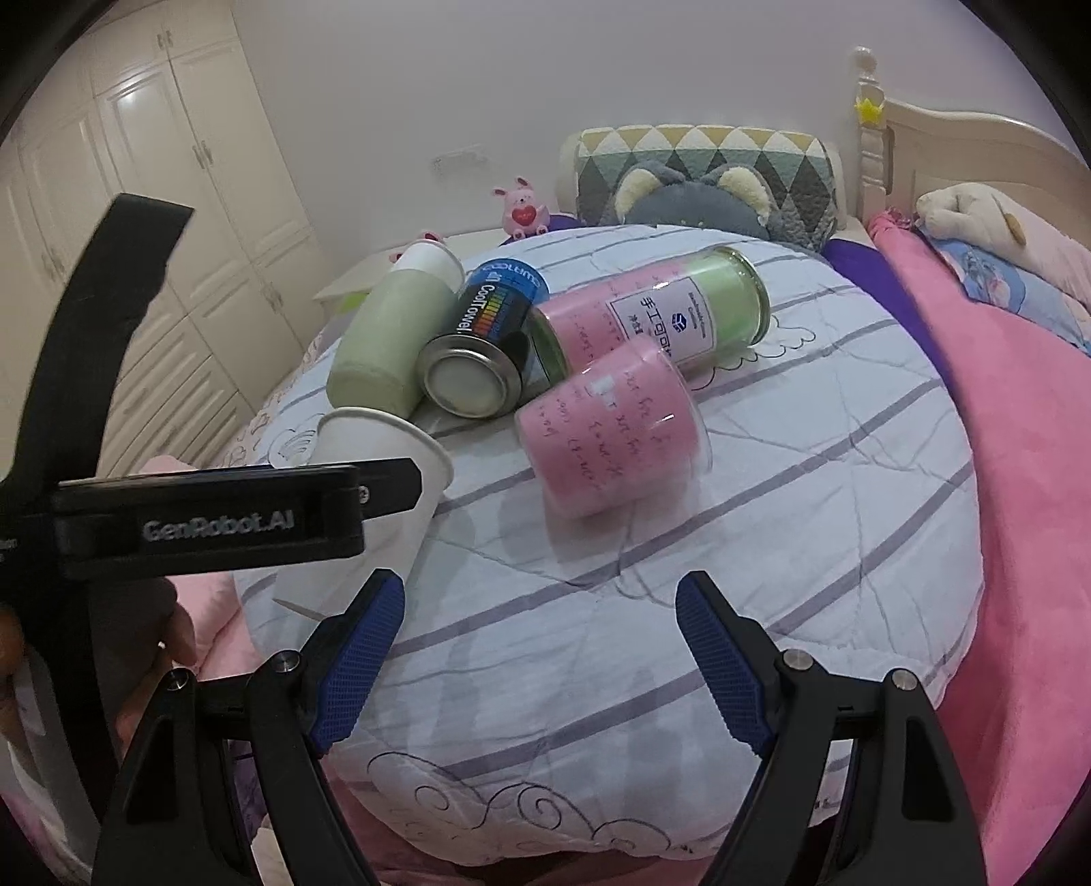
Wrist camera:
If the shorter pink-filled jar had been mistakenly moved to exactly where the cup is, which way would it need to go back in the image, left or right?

right

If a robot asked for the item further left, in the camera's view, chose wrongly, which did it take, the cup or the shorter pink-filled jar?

the shorter pink-filled jar

